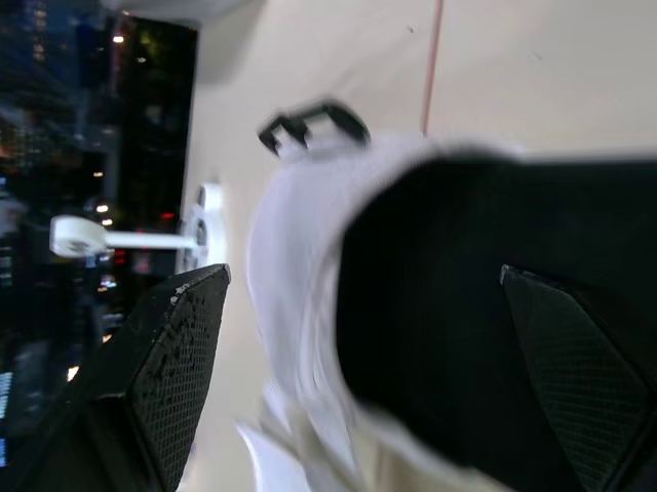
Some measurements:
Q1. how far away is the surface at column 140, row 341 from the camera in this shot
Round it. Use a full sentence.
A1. Relative to the camera, the surface at column 140, row 341 sits at a depth of 6cm.

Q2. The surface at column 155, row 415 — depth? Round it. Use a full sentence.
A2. The range from the camera to the surface at column 155, row 415 is 6cm.

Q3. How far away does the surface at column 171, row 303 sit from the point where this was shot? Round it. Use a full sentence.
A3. From the look of it, the surface at column 171, row 303 is 7cm from the camera.

